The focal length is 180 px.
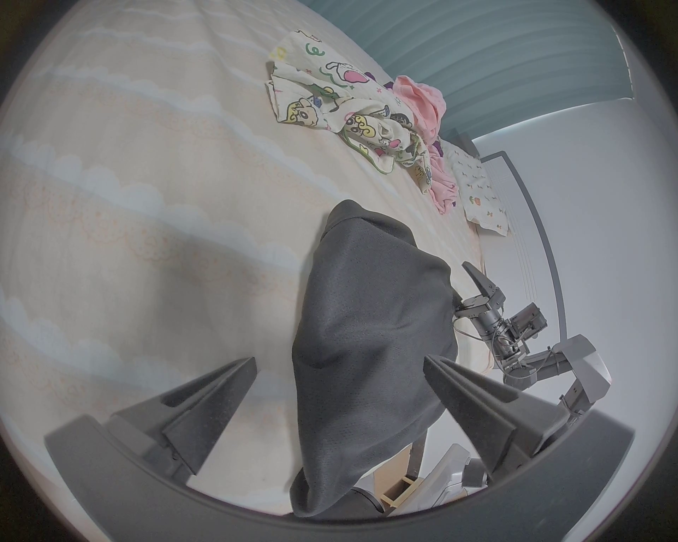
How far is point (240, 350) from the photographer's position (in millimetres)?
85

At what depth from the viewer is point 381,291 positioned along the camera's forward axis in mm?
130

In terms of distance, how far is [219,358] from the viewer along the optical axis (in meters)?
0.077

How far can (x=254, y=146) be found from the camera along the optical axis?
10.8 cm

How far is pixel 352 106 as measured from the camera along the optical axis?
0.529 ft

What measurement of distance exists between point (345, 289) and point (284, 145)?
124mm

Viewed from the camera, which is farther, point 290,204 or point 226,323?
point 290,204

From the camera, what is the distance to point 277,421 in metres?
0.086

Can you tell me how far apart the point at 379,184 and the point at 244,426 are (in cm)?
27.0

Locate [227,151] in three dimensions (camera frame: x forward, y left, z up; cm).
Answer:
(9.4, 7.1, 7.7)

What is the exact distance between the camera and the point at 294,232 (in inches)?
4.82

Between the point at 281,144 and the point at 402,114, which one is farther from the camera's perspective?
the point at 402,114

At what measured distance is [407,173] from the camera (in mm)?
316

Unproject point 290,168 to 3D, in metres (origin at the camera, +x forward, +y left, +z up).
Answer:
(0.129, 0.037, 0.080)

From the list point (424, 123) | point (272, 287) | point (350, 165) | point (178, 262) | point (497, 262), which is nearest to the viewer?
point (178, 262)

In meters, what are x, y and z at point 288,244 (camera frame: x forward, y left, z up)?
(0.118, 0.033, 0.017)

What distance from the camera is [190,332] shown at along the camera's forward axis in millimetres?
70

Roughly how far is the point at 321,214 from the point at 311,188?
0.074 ft

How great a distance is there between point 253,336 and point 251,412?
0.142ft

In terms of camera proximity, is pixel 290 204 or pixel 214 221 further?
pixel 290 204

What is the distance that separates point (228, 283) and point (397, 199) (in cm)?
24.6

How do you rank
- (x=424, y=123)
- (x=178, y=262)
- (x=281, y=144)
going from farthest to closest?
(x=424, y=123)
(x=281, y=144)
(x=178, y=262)
